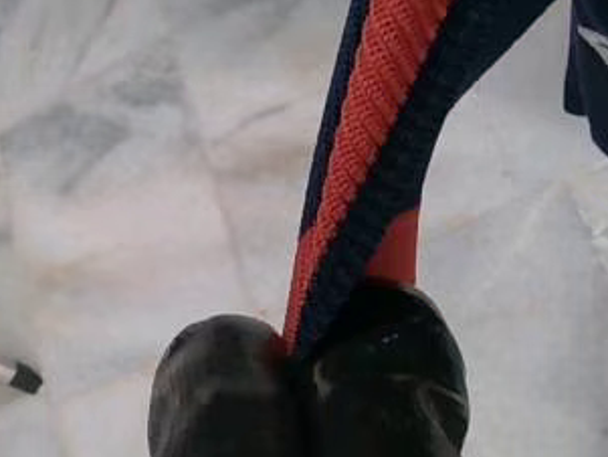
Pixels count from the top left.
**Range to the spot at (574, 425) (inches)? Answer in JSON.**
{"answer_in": 26.2}

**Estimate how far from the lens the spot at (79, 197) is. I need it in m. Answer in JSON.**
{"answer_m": 0.892}

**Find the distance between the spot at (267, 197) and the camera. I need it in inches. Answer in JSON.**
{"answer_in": 32.0}

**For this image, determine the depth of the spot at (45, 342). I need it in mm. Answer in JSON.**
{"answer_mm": 866}

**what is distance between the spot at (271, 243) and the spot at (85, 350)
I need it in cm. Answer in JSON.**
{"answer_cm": 23.5}

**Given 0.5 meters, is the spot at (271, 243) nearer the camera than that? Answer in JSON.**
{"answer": false}

